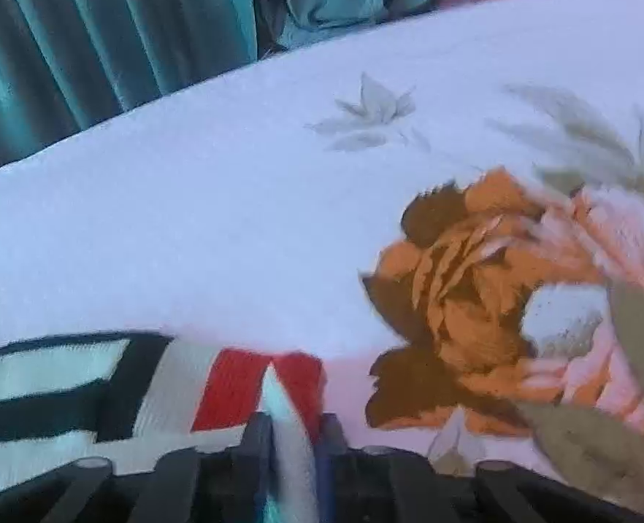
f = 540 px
How far away from the viewer does the spot at pixel (4, 242) sit?
a. 0.47 m
b. 0.26 m
b.
Roughly how far is the spot at pixel (424, 148) from the spot at pixel (260, 100) in the actual scene?
a. 0.11 m
b. 0.19 m
c. 0.06 m
d. 0.34 m
a.
depth check: the spot at pixel (260, 100) beyond the spot at pixel (424, 148)?
a. Yes
b. No
a.
how far away is the spot at pixel (639, 31) from the camera in this shot
a. 0.26 m
b. 0.15 m
a.
Which sits closer to the camera, the spot at pixel (499, 123) or the spot at pixel (174, 496), in this frame?
a. the spot at pixel (174, 496)
b. the spot at pixel (499, 123)
a.
Find the distance between the spot at pixel (583, 461) and the camera.
a. 0.12 m
b. 0.06 m
c. 0.09 m
a.
